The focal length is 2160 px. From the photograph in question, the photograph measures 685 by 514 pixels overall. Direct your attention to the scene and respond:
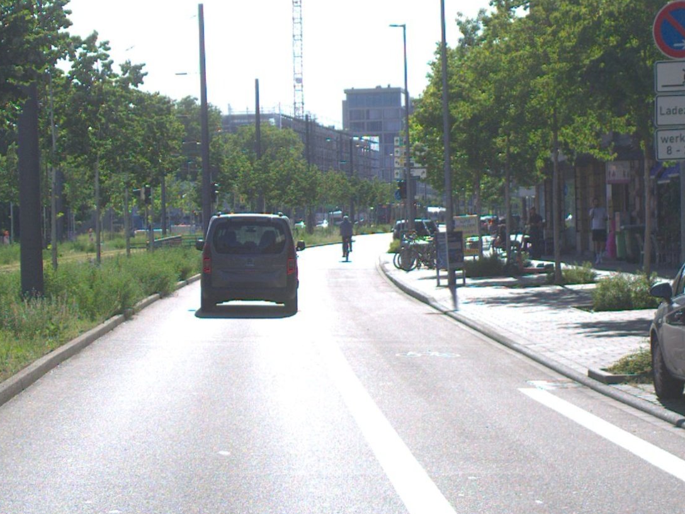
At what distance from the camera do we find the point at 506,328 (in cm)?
3158

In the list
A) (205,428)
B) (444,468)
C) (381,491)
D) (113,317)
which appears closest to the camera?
(381,491)

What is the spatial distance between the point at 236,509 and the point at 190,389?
8.38 metres

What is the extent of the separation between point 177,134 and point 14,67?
30945 millimetres

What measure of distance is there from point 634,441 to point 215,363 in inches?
352

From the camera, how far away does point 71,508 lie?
38.6ft

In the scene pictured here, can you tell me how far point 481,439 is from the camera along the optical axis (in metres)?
15.8

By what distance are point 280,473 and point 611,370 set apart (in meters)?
9.50

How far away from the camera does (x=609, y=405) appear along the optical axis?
1894 centimetres

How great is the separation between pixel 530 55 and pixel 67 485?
35.4 m

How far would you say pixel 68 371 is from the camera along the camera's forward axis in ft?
73.0

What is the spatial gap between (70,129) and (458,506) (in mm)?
26425

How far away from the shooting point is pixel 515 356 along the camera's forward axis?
85.1 ft

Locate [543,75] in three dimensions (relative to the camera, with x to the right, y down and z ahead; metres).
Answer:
(4.25, -3.82, 45.91)

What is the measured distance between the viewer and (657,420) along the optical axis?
17.6 meters

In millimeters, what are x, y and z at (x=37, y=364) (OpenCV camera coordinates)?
(-3080, 1080, 21716)

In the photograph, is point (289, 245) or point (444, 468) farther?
point (289, 245)

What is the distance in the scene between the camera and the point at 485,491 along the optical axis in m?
12.6

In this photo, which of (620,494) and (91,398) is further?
(91,398)

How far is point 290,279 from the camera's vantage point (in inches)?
1522

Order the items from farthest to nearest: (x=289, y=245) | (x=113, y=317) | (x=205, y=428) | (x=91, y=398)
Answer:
(x=289, y=245) > (x=113, y=317) > (x=91, y=398) > (x=205, y=428)

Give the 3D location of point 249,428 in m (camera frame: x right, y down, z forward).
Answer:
(-0.71, 1.29, 16.36)

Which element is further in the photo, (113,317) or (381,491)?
(113,317)
